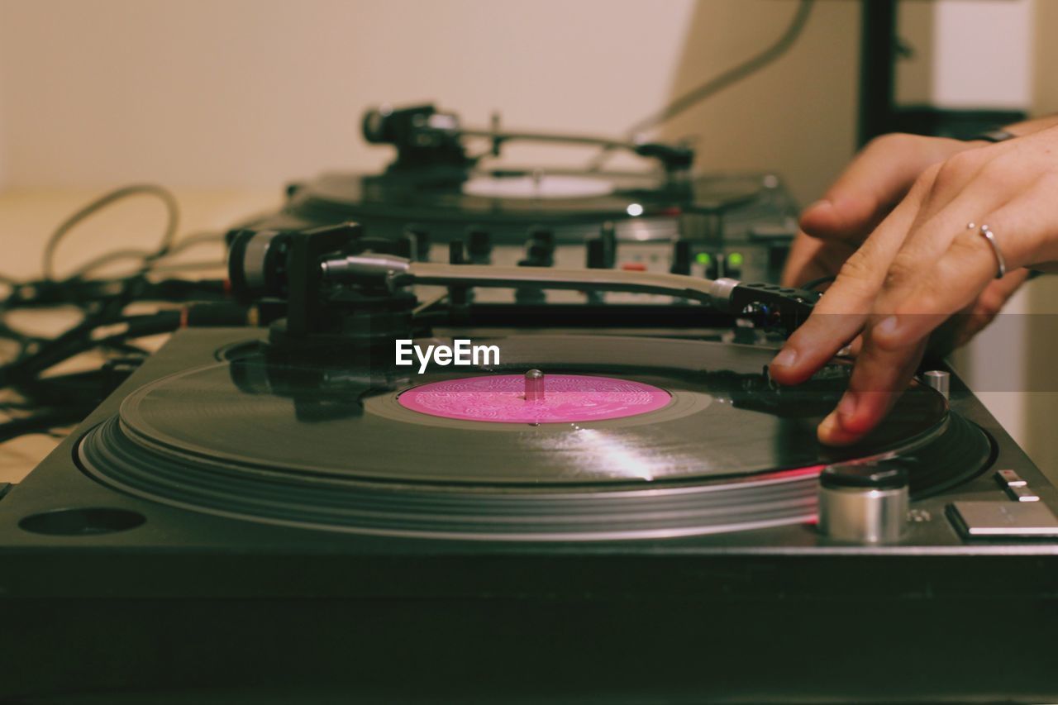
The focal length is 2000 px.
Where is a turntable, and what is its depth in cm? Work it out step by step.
Position in the image: (548, 202)
Edges: (290, 185), (793, 228)
Apparent span = √((793 − 290)² + (228 − 185)²) = 505 px
Actual span ≈ 30.2 cm
Depth = focal length × actual span / apparent span = 2000 × 30.2 / 505 = 119.6 cm
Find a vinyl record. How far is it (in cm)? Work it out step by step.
Position in the image: (511, 463)
Edges: (79, 450), (987, 444)
Apparent span = √((987 − 79)² + (450 − 444)²) = 908 px
Actual span ≈ 32.7 cm
Depth = focal length × actual span / apparent span = 2000 × 32.7 / 908 = 72.0 cm
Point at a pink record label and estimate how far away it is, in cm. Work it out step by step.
Position in the image: (537, 411)
Edges: (397, 400), (671, 398)
Apparent span = √((671 − 397)² + (400 − 398)²) = 274 px
Actual span ≈ 10.9 cm
Depth = focal length × actual span / apparent span = 2000 × 10.9 / 274 = 79.6 cm
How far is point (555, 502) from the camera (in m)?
0.666
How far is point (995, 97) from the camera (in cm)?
180.9
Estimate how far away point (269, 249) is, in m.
0.872
